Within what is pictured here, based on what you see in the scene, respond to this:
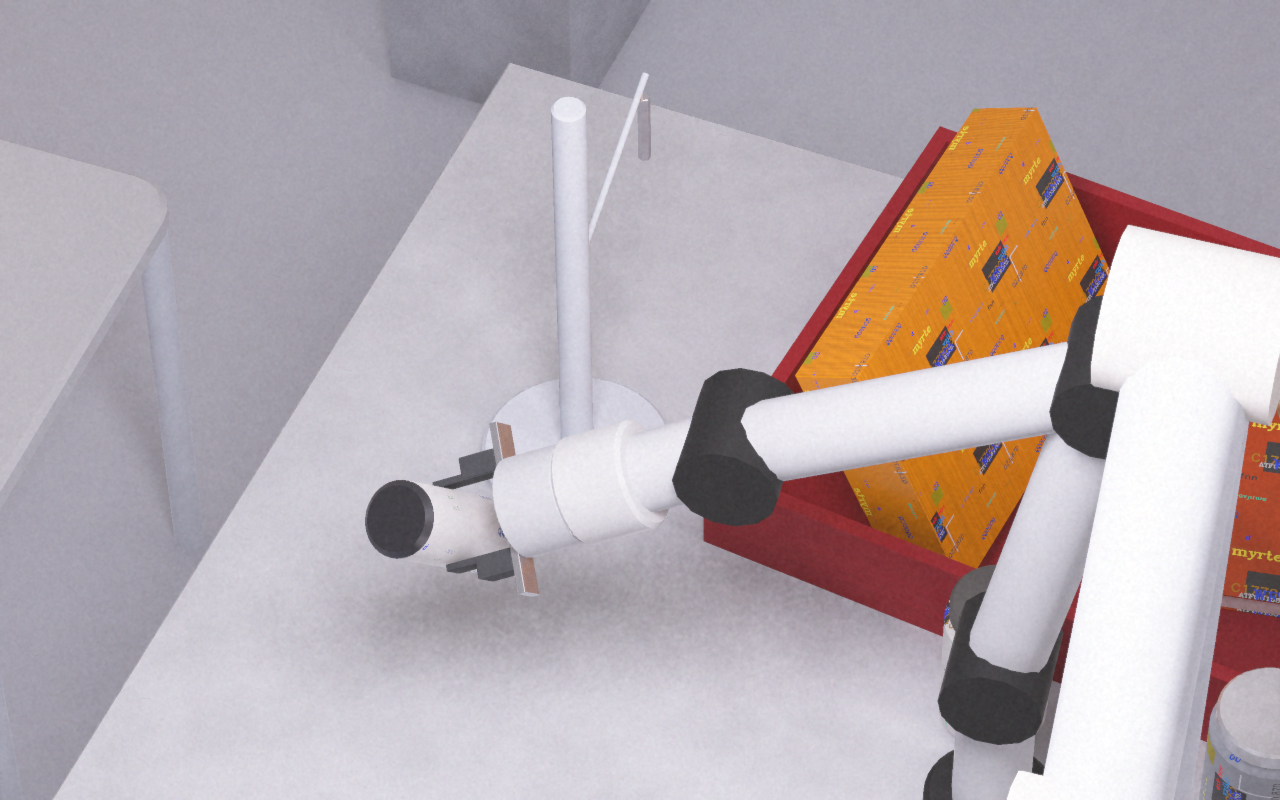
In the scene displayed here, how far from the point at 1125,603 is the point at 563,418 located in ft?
2.95

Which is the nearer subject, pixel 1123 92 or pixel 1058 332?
pixel 1058 332

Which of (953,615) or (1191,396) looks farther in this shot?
(953,615)

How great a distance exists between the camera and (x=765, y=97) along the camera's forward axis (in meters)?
4.79

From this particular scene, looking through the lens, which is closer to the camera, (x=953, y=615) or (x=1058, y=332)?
(x=953, y=615)

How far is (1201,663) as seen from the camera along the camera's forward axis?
2.87 m

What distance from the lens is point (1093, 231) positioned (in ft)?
11.84

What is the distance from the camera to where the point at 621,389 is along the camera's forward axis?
3533 millimetres

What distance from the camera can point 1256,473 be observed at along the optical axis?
3.47 meters

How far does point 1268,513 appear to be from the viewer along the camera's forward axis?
3.44 meters

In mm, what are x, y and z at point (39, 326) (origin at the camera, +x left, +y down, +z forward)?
(509, -62, 3971)

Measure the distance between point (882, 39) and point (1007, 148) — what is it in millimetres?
1439

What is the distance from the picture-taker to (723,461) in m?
3.05

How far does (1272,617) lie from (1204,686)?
0.52 metres

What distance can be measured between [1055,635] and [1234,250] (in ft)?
1.56

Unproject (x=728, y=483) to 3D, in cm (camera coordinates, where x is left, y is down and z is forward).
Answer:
(-5.8, 5.5, 306.1)

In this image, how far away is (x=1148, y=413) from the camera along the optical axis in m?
2.66
